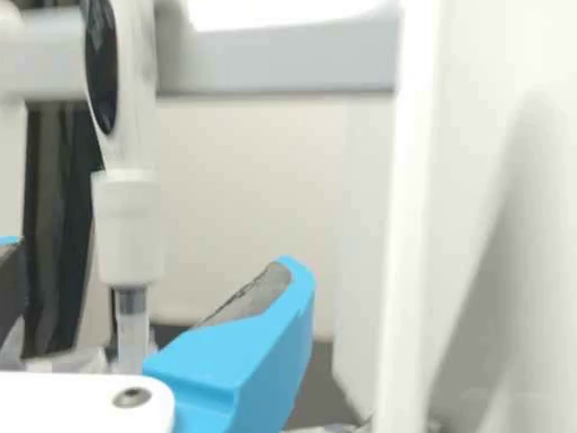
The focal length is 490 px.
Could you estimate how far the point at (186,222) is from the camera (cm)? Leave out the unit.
112.7

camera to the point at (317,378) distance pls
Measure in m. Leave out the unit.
0.621

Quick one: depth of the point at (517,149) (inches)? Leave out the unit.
10.5

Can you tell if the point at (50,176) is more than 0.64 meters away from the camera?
Yep.

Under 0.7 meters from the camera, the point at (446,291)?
Yep.

